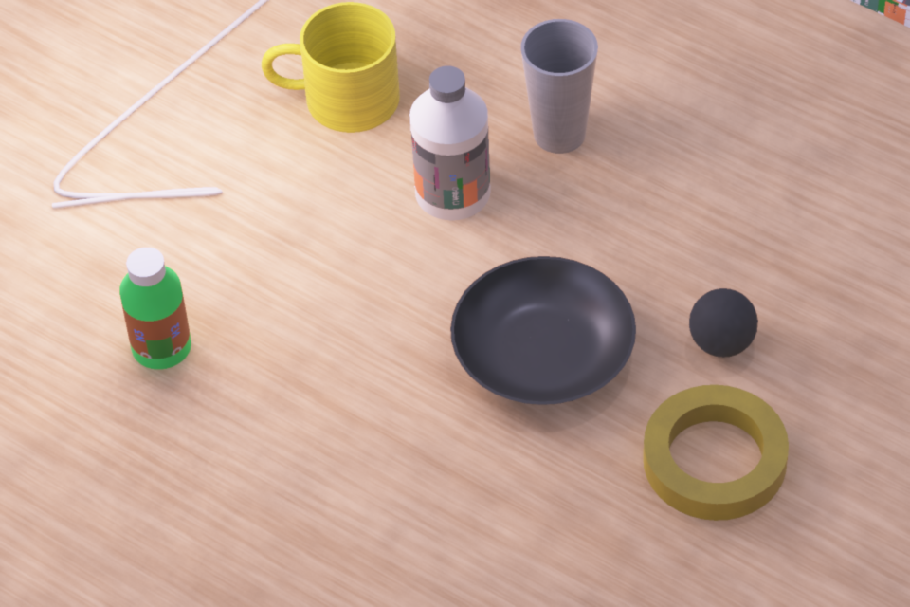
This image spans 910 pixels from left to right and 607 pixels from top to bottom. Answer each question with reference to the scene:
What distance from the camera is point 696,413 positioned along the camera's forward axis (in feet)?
7.403

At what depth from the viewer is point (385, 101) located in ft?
8.067

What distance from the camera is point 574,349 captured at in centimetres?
231.4

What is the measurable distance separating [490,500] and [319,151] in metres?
0.399

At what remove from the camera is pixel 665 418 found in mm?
2245

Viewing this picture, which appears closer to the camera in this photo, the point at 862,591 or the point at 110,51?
the point at 862,591

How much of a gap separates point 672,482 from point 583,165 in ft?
1.167

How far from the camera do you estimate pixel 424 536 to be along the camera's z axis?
2.212 meters

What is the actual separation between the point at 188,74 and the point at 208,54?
0.029m

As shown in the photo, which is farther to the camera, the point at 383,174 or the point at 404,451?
the point at 383,174

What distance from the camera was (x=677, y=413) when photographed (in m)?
2.247

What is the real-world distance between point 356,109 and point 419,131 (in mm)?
129

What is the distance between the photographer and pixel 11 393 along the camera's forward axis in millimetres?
2311

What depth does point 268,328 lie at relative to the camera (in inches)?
92.24

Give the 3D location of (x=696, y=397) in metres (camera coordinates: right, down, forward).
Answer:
(0.195, 0.076, 2.256)

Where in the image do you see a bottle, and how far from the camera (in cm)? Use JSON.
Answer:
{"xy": [154, 311], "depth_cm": 225.9}

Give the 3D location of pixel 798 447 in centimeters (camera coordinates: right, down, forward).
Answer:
(27.7, 11.6, 225.3)

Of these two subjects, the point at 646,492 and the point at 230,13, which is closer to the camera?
the point at 646,492
